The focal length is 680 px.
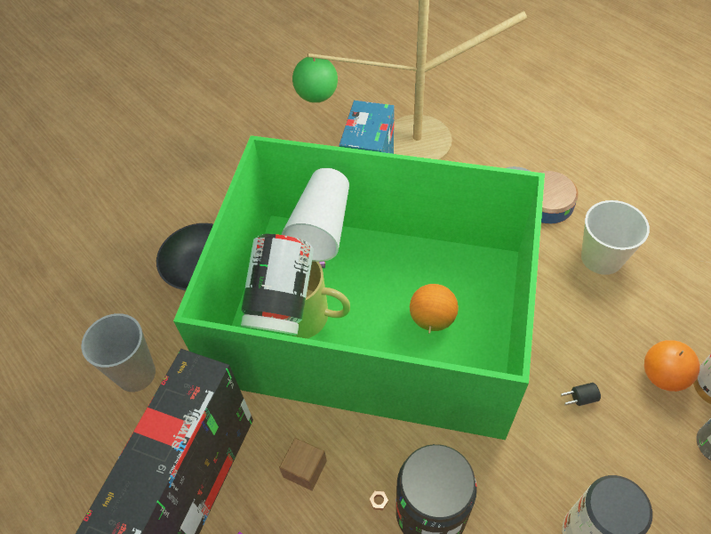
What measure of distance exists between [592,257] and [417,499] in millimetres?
460

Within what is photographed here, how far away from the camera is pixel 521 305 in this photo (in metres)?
0.845

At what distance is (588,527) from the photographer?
693mm

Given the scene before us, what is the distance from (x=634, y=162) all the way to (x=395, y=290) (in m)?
0.464

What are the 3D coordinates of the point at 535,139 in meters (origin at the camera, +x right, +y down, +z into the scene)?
(0.305, -0.216, 1.143)

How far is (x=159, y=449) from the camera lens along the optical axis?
2.274 feet

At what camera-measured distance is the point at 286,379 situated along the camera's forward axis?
841mm

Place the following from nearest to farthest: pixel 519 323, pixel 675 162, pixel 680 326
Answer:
pixel 519 323 → pixel 680 326 → pixel 675 162

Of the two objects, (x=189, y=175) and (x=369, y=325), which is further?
(x=189, y=175)

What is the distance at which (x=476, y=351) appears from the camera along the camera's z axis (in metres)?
0.920

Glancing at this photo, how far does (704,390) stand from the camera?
2.825ft

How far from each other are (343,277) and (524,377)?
358 millimetres

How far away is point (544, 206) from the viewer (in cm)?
101.5

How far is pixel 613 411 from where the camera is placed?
34.15 inches

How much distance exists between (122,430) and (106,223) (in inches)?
13.99

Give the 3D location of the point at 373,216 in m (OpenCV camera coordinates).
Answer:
(0.027, -0.075, 1.014)

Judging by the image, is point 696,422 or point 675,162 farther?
point 675,162
